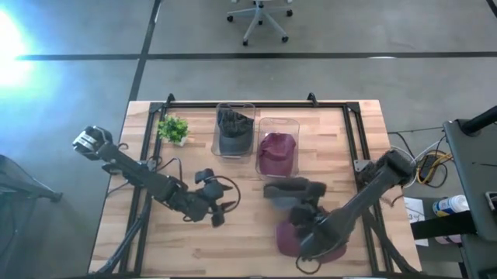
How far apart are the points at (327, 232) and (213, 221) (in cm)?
34.2
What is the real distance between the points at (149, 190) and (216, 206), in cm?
20.8
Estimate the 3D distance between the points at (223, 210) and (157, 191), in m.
0.210
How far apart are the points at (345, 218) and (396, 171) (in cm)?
20.1
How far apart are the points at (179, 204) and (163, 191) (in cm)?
5.9
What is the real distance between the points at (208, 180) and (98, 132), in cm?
34.4
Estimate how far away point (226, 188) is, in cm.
84.7
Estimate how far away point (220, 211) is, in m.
0.758
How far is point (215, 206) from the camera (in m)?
0.779
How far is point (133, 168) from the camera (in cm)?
67.6
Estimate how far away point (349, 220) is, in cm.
59.3
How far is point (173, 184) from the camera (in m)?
0.706
